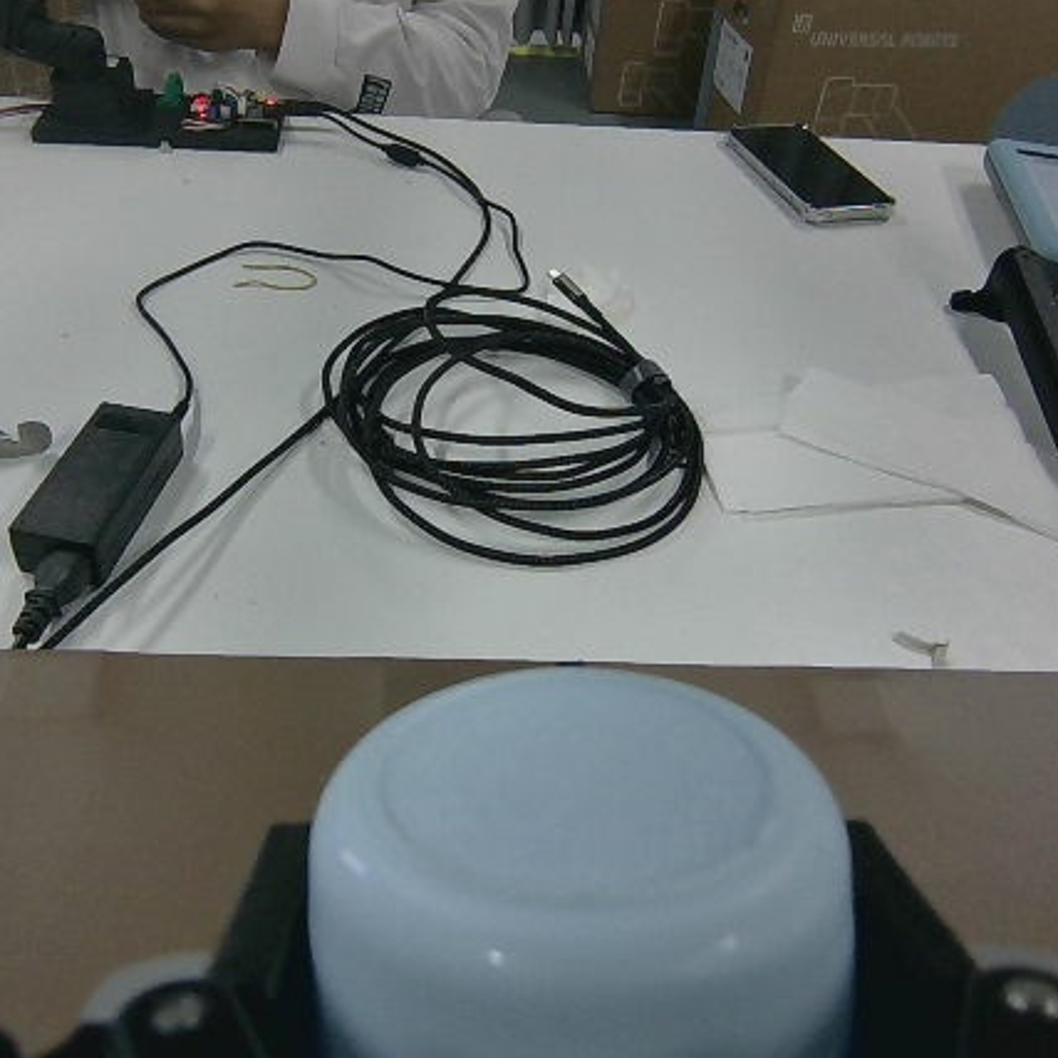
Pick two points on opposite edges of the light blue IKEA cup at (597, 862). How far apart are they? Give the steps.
Actual span: about 5.6 cm
Endpoints: (310, 862), (848, 862)
Apparent span = 848 - 310 = 538 px
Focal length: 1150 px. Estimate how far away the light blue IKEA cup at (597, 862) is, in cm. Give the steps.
Depth = focal length * actual span / apparent span = 1150 * 5.6 / 538 = 12.0 cm
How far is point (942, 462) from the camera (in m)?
0.68
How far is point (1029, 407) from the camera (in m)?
0.72
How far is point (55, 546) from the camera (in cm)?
54.7
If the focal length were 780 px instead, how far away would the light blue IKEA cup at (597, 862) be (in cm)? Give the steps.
Depth = focal length * actual span / apparent span = 780 * 5.6 / 538 = 8.1 cm
